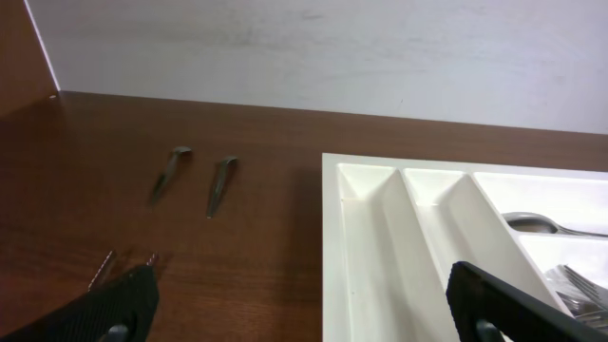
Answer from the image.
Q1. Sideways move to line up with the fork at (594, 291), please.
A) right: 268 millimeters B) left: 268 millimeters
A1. A) right: 268 millimeters

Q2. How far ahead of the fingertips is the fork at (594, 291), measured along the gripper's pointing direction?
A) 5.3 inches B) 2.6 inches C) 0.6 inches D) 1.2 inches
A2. A) 5.3 inches

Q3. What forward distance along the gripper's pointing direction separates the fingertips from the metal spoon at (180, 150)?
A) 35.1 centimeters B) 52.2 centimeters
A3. A) 35.1 centimeters

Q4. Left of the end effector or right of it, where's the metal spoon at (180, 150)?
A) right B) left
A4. B) left

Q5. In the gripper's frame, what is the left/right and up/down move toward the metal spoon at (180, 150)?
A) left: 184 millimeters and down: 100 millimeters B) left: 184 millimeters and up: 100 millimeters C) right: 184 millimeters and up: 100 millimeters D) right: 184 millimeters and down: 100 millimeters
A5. A) left: 184 millimeters and down: 100 millimeters

